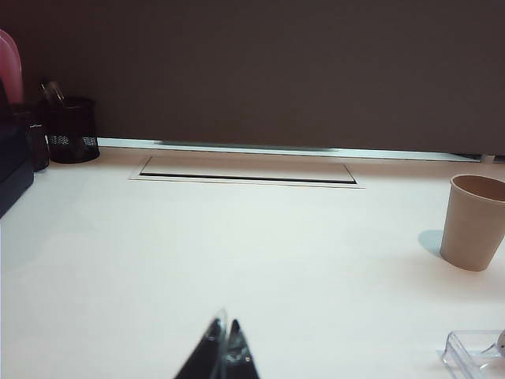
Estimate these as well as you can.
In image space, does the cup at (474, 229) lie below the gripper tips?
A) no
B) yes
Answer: A
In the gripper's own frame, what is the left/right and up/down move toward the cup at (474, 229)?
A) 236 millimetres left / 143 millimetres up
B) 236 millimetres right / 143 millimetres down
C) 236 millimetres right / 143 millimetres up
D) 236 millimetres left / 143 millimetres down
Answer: B
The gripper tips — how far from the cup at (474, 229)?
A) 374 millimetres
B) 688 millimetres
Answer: A
